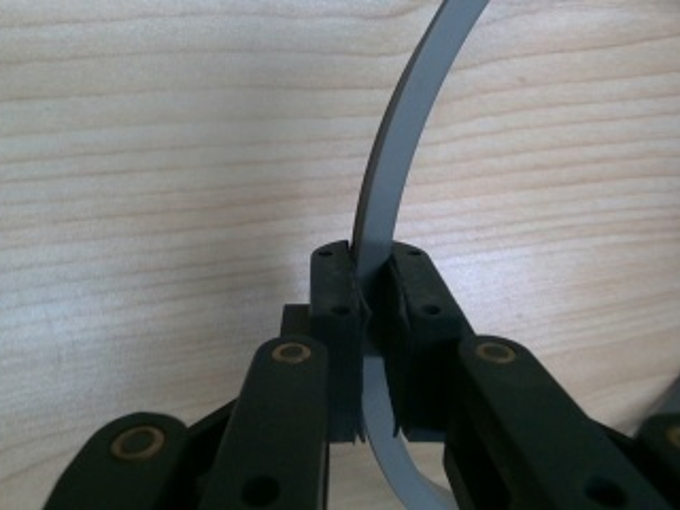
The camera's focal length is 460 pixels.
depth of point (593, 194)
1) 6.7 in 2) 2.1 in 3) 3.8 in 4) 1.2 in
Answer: 1) 6.7 in
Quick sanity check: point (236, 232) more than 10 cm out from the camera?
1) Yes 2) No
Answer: 1) Yes
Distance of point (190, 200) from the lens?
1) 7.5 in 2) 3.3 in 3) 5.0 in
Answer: 3) 5.0 in
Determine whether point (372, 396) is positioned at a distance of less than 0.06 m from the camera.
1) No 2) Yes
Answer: 1) No
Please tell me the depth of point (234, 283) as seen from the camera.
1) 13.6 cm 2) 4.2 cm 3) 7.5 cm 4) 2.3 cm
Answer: 1) 13.6 cm
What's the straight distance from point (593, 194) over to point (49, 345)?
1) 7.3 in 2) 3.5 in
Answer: 1) 7.3 in
